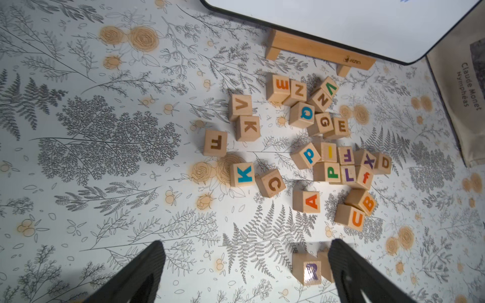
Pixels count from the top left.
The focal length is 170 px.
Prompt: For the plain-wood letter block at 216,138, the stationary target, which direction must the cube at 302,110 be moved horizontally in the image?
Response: left

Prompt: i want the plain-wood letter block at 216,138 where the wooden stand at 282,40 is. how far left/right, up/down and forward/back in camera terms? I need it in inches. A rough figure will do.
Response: right 4 inches; up 5 inches; forward 1 inch

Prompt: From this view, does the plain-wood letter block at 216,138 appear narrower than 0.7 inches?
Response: no

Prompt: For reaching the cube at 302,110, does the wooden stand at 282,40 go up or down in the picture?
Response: down

